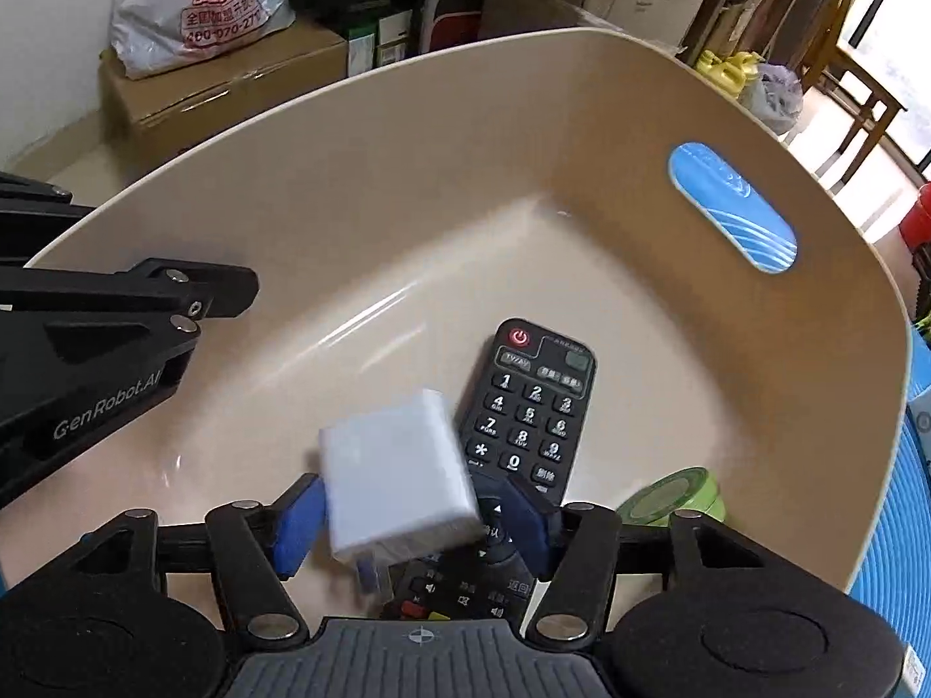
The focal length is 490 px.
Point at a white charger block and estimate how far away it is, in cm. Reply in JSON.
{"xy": [397, 469], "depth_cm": 13.4}
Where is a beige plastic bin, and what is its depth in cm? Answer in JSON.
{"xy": [423, 174], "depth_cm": 19.0}
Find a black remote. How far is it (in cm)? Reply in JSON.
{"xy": [528, 410], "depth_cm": 19.8}
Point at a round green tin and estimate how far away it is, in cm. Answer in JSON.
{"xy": [673, 495], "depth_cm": 17.3}
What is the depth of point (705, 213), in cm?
20.9
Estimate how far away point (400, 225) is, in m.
0.21
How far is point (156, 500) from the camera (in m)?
0.17
